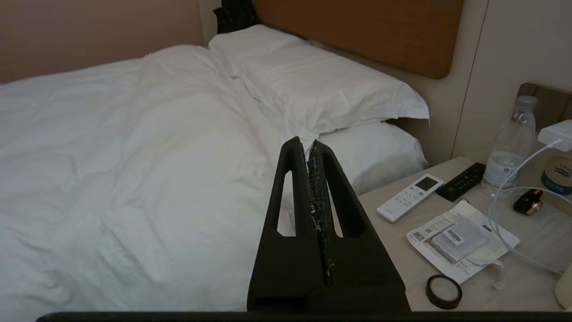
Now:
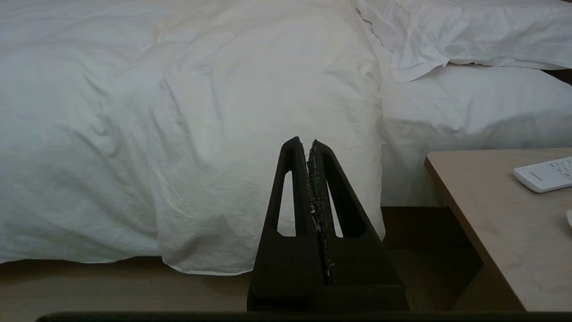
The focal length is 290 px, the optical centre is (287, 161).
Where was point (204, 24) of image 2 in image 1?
[117, 144]
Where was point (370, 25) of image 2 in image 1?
[258, 104]
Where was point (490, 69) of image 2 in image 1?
[349, 130]
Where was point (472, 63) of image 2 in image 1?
[336, 129]
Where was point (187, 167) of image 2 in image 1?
[144, 290]
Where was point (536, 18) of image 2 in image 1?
[364, 93]
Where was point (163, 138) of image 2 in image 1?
[115, 272]
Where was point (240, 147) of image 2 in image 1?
[184, 261]
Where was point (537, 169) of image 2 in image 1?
[389, 204]
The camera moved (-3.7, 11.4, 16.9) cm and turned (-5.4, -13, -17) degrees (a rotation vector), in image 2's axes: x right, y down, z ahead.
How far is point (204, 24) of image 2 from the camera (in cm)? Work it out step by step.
Match in image 1: (117, 144)
Lens distortion: small
With the camera's turn undone = (117, 144) rotated by (5.4, 13, 17) degrees = (208, 83)
Parallax in y = 83 - 24 = 59 px
Pixels from centre = 83 - 161 = -78 px
Depth = (focal length · move down - pixels from centre · move ahead) / parallax = (290 · 11.4 - (-78) · 16.9) / 59 = (3306 - (-1318.2)) / 59 = 4624.2 / 59 = 78.4 cm
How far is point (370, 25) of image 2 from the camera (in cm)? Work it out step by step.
Match in image 1: (258, 104)
Lens distortion: small
With the camera's turn undone = (258, 104) rotated by (5.4, 13, 17) degrees = (346, 78)
Parallax in y = 78 - 25 = 53 px
Pixels from centre = 78 - 161 = -83 px
Depth = (focal length · move down - pixels from centre · move ahead) / parallax = (290 · 11.4 - (-83) · 16.9) / 53 = (3306 - (-1402.7)) / 53 = 4708.7 / 53 = 88.8 cm
